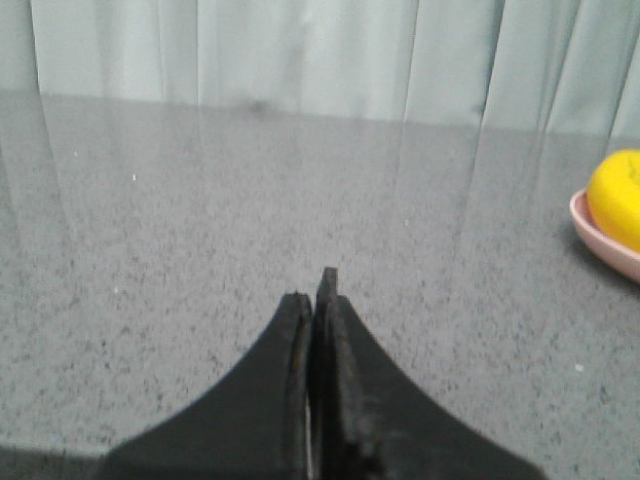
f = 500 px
What's the range from the camera to the point at (589, 287) in inches? Answer: 13.0 inches
depth check: the point at (577, 237) vs the point at (101, 339), which is farther Answer: The point at (577, 237)
Tell me the distance from the camera to the point at (436, 113). Use inches. Answer: 29.5 inches
need distance the point at (142, 327) to the point at (577, 237)
Use inches. Answer: 12.9 inches
